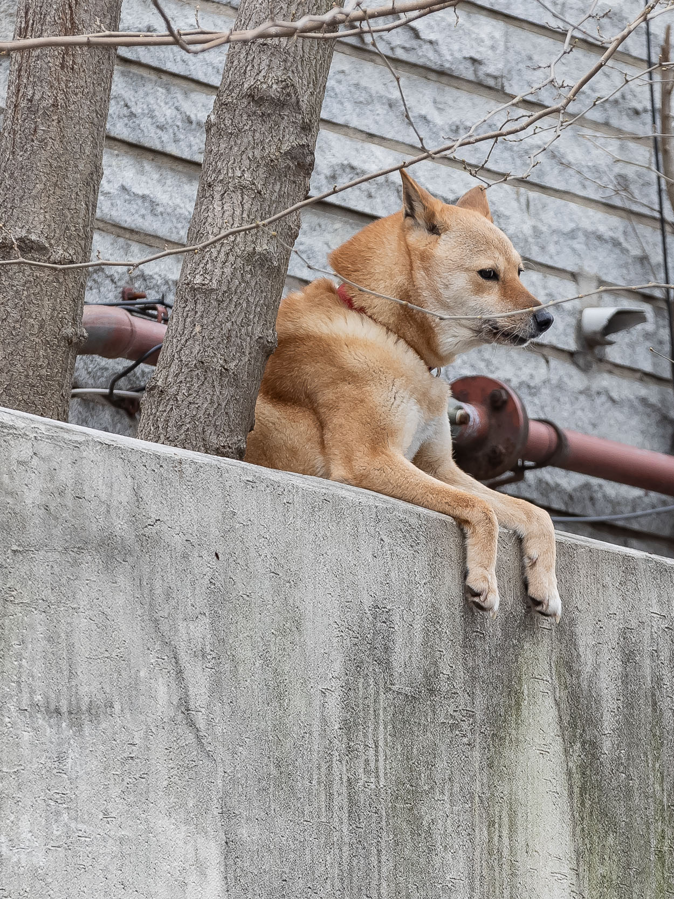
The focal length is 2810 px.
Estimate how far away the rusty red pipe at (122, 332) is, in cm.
865.6
